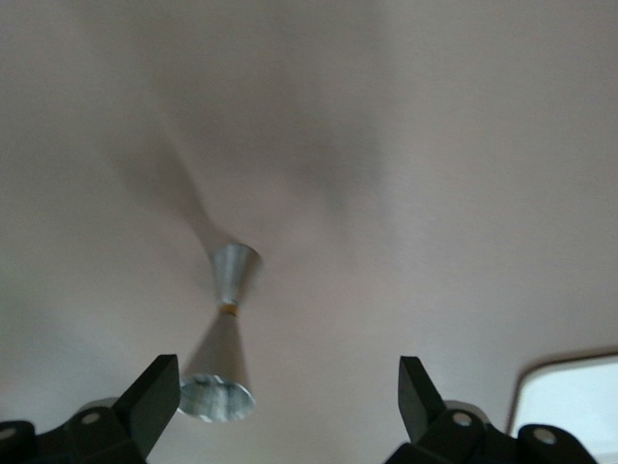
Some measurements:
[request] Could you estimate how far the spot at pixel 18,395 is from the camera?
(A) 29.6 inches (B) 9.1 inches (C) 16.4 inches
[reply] (C)
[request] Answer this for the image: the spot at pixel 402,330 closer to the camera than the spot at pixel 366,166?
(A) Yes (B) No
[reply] (B)
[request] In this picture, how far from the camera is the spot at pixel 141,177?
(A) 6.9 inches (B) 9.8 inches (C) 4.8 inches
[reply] (B)
